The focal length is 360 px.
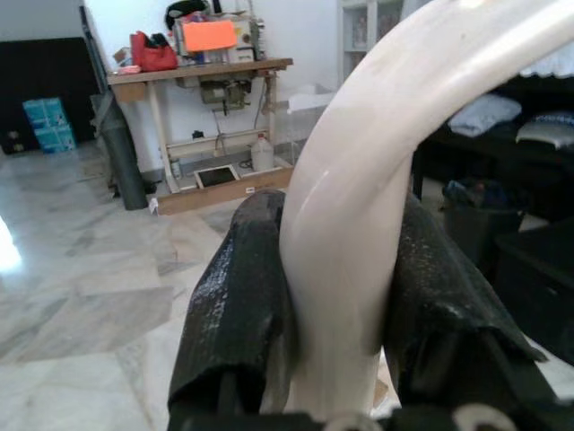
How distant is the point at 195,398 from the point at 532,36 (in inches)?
4.45

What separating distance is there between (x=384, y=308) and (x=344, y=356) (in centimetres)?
1.3

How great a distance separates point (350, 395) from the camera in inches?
3.07

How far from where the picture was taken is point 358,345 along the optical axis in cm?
7.1

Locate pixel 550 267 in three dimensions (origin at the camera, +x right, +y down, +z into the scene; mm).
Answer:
(664, 142, 912)

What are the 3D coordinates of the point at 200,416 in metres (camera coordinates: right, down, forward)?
(-0.021, 0.050, 0.088)

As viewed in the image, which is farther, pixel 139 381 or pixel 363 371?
pixel 139 381

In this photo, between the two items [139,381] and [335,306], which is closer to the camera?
[335,306]

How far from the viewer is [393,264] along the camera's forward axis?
6.6 cm

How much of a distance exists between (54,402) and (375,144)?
1163 millimetres

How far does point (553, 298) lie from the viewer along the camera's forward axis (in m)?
0.91

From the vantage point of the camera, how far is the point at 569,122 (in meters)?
1.17

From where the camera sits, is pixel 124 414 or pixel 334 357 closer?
pixel 334 357

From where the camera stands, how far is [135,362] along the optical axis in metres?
1.03

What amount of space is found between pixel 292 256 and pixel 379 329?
24 mm

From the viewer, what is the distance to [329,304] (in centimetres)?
6.5

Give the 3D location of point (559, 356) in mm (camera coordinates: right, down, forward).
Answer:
(695, 369, 926)

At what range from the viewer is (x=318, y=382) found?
76 millimetres

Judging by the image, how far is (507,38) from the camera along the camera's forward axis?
0.08 metres

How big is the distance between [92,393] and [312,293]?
1123 millimetres
